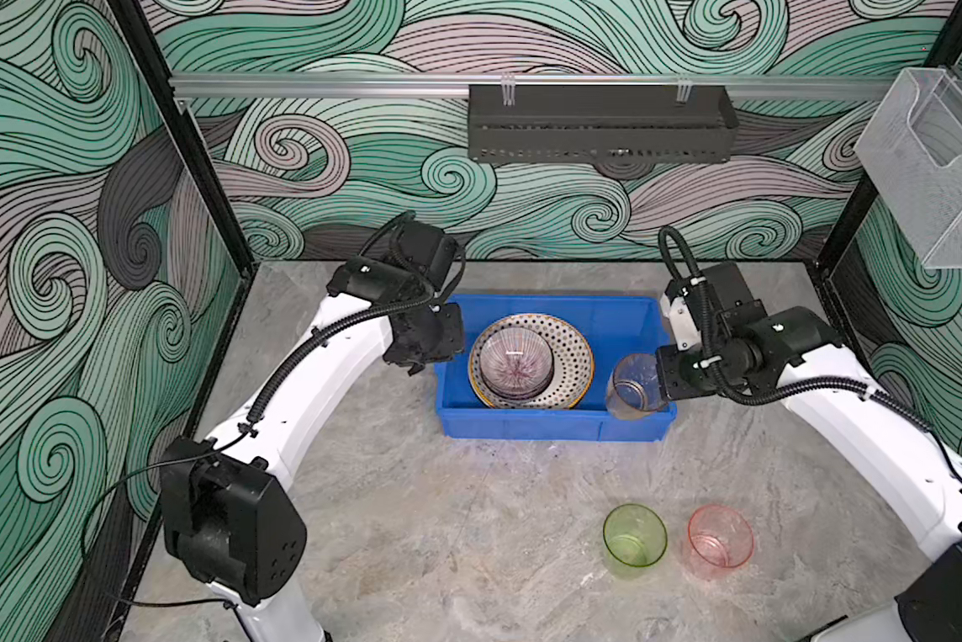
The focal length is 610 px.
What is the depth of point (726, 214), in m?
1.19
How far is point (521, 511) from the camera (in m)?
0.91
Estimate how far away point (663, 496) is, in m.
0.92
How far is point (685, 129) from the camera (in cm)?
96.8
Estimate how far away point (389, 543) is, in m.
0.88
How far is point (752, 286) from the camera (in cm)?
119.9
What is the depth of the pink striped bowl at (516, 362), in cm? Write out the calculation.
Real size ≈ 11.3 cm
Edge pixels: (490, 387), (541, 336)
Size in the image = √((541 − 490)² + (387 − 336)²) = 72 px
Distance from the camera = focal length × real size / size in the image = 610 × 11.3 / 72 = 95.7 cm
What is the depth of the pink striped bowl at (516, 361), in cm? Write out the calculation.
Real size ≈ 11.3 cm
Edge pixels: (490, 336), (541, 386)
Size in the image = √((541 − 490)² + (386 − 336)²) = 71 px
Distance from the camera = focal length × real size / size in the image = 610 × 11.3 / 71 = 97.1 cm
